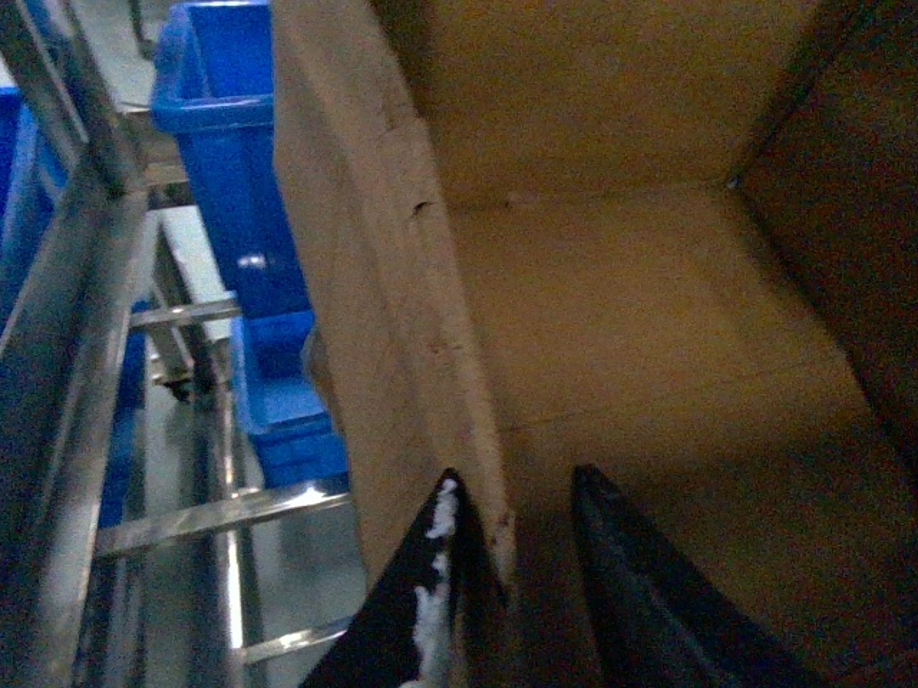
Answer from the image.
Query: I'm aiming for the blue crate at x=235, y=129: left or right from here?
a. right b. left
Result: b
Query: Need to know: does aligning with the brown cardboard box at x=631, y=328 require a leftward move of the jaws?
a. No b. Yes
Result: a
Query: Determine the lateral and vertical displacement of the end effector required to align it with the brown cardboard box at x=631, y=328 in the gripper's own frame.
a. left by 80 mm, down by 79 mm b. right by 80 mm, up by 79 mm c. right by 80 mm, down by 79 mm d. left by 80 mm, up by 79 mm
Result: c
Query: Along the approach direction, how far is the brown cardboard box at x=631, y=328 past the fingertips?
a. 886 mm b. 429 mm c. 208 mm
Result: c
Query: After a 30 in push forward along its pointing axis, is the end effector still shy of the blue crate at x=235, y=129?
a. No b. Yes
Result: a
